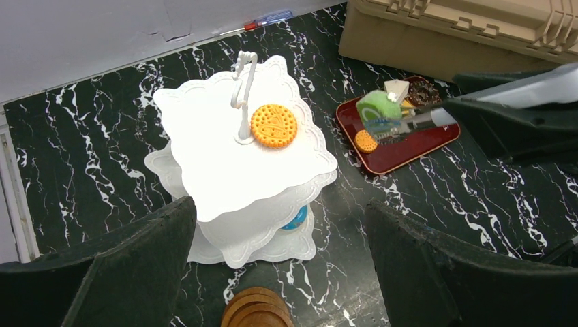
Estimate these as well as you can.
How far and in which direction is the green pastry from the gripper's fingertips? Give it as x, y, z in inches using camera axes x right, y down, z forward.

(5.0, -3.6, 9.1)

